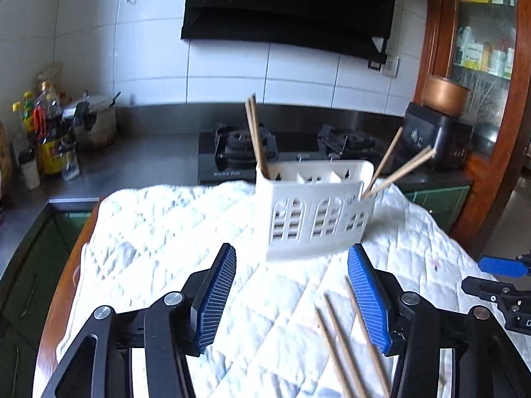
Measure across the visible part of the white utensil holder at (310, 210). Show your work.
Real span: about 15.4 cm
Edges: (313, 161), (316, 256)
Span in the image = sqrt((316 - 313)^2 + (256 - 161)^2) = 95 px
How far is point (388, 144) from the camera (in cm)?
115.2
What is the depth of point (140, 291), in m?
0.29
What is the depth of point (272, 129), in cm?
110.5
